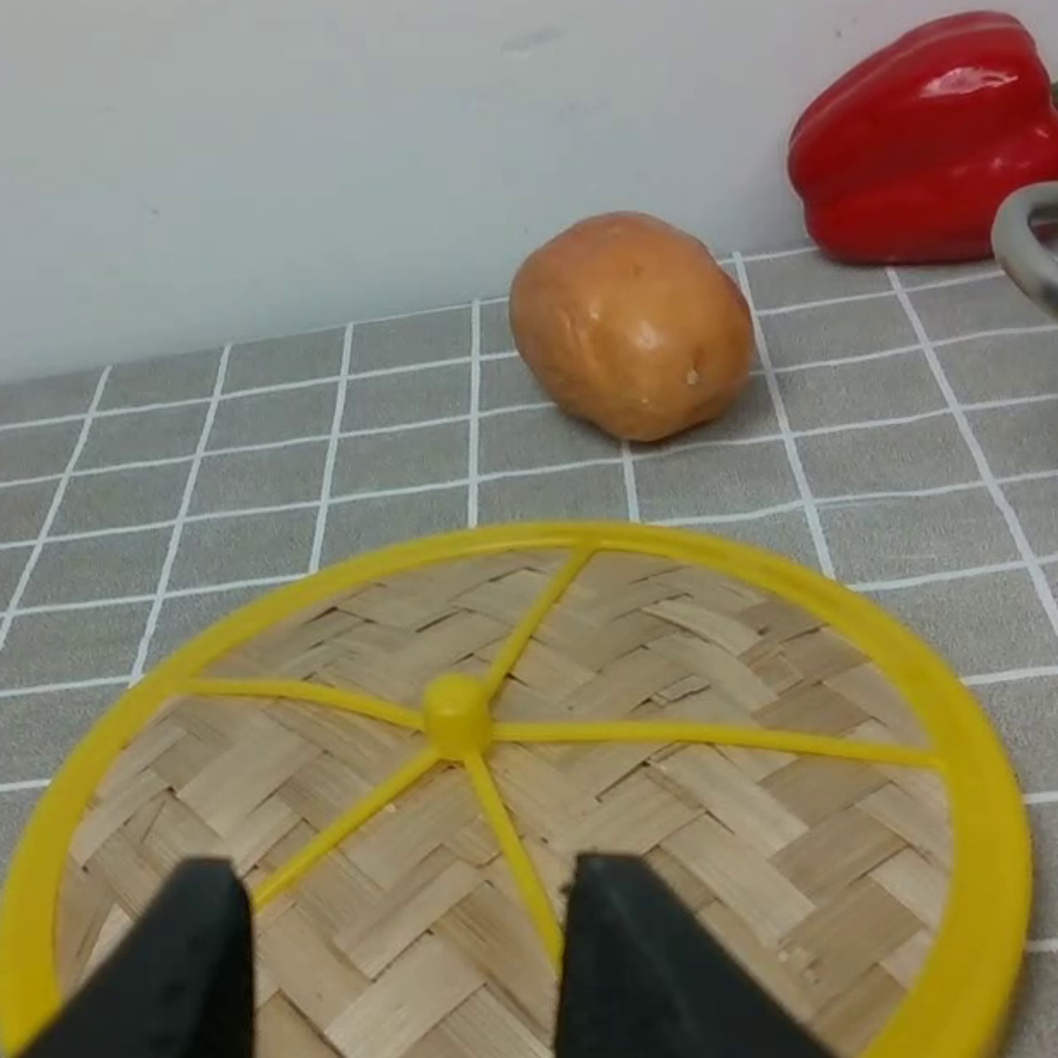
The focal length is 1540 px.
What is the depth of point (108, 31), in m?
0.52
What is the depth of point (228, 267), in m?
0.58
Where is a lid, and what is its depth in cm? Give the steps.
Pixel: (638, 703)
Edges: (14, 852), (1033, 852)
Apparent size = 1033 - 14 = 1019 px
True size ≈ 21.7 cm
Distance from the camera = focal length · true size / apparent size = 1540 · 21.7 / 1019 = 32.8 cm
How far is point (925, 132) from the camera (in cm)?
48.8
